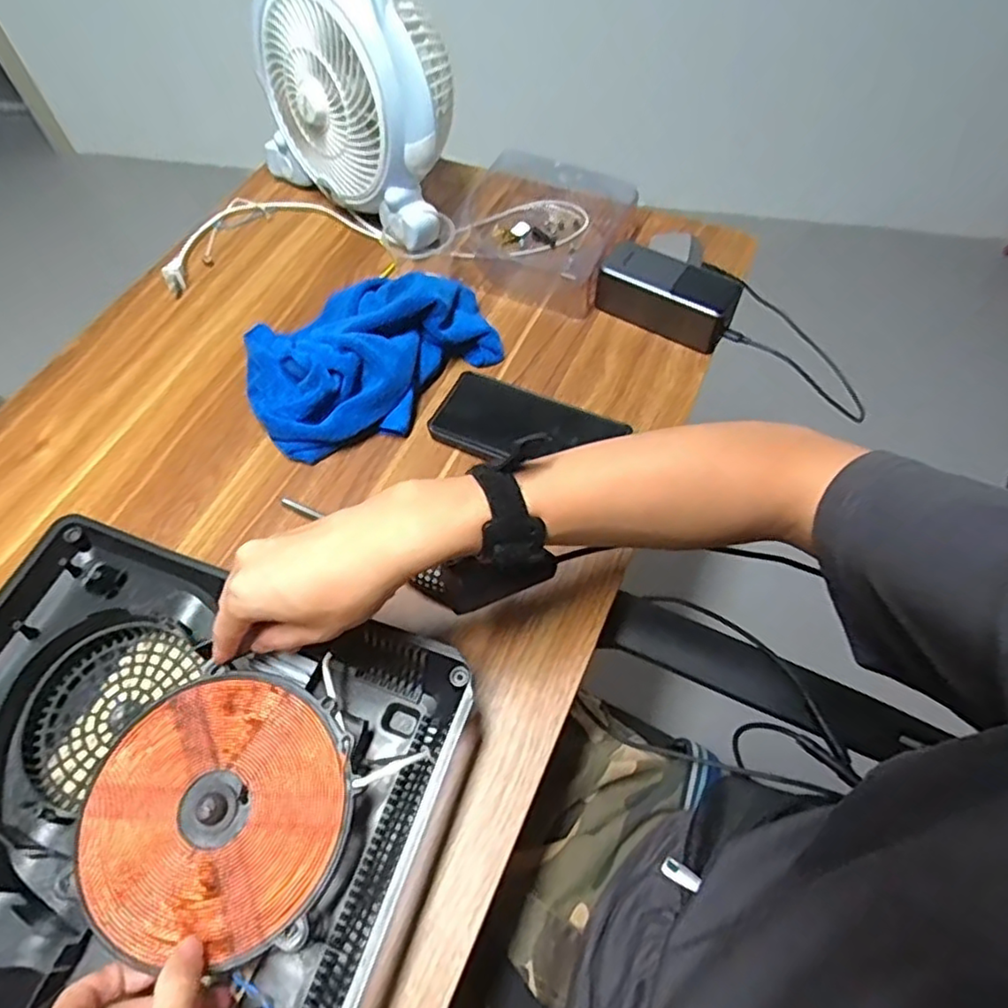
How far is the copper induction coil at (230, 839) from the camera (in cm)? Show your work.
Endpoints: (216, 675), (216, 972)
Actual size ≈ 17.5 cm
Apparent size = 972 − 675 = 297 px
Focal length ≈ 650 px
Distance = focal length × actual size / apparent size = 650 × 17.5 / 297 = 38.3 cm
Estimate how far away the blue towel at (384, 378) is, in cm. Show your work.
Endpoints: (253, 413), (483, 316)
Actual size ≈ 23.4 cm
Apparent size = √((483 − 253)² + (413 − 316)²) = 250 px
Distance = focal length × actual size / apparent size = 650 × 23.4 / 250 = 60.8 cm
